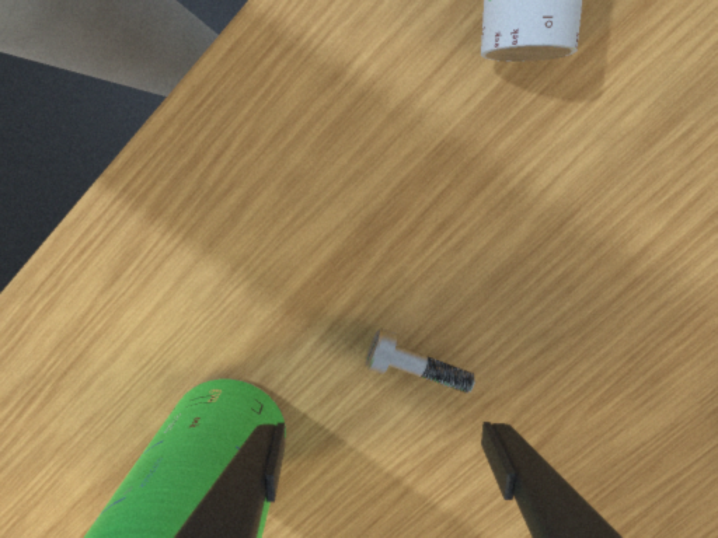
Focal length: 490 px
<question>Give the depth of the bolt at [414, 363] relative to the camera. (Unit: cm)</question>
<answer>20.9 centimeters</answer>
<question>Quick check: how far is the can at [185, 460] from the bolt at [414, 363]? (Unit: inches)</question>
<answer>3.8 inches</answer>
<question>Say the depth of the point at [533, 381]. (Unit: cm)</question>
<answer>22.7 centimeters</answer>
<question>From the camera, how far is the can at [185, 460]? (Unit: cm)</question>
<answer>16.3 centimeters</answer>
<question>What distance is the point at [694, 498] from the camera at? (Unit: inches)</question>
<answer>9.6 inches</answer>
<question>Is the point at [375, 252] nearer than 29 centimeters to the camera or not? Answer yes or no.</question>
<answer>yes</answer>
